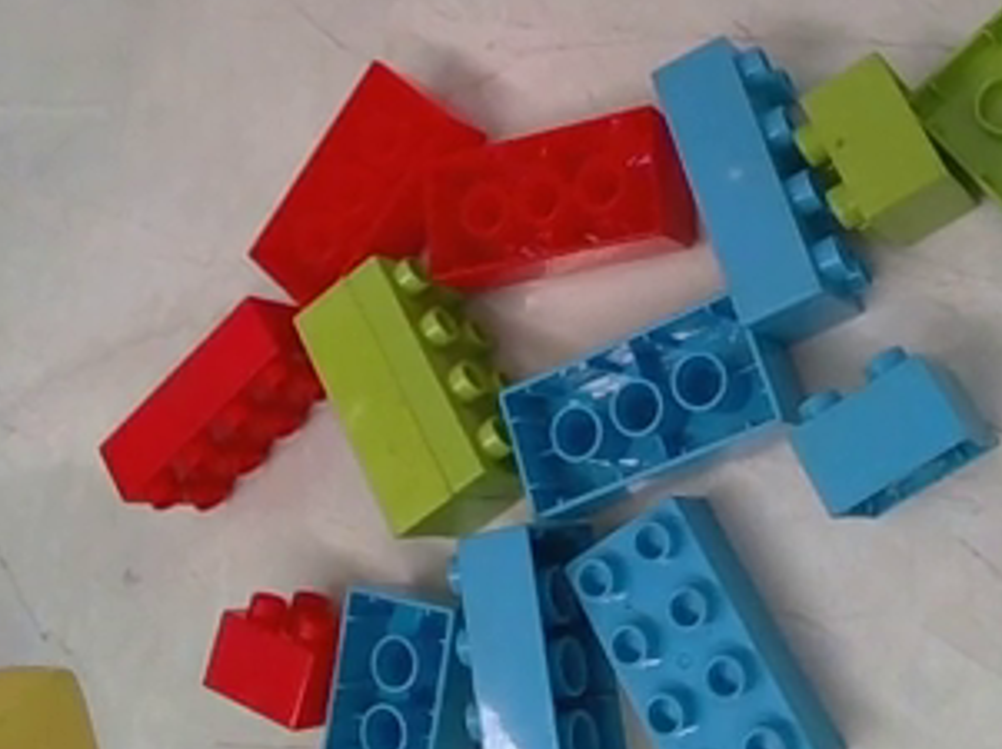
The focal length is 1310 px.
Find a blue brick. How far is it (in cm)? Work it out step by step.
Position in the image: (727, 707)
Endpoints: (630, 698), (769, 619)
Size in pixels = sqrt((769 - 630)^2 + (698 - 619)^2) = 160 px
Physical size: about 3.5 cm
Depth = focal length * physical size / size in pixels = 1310 * 3.5 / 160 = 28.7 cm
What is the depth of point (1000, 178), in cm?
27.9
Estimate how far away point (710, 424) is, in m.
0.297
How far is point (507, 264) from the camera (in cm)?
31.7
